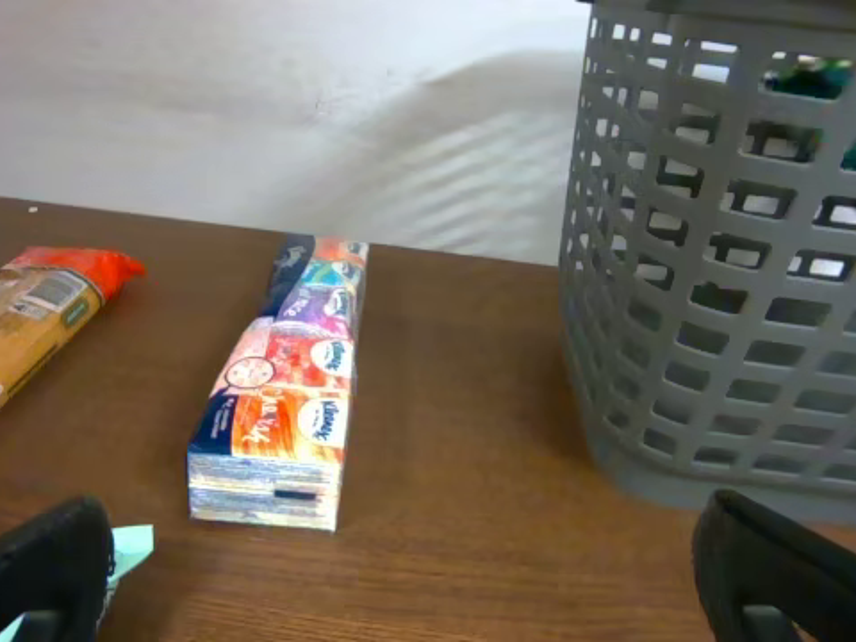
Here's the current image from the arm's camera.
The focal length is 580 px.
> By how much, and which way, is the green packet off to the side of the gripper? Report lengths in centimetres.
Left: 11.8 centimeters
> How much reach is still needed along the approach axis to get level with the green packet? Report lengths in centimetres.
10.6 centimeters
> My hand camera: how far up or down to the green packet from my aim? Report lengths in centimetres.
Down: 11.4 centimeters
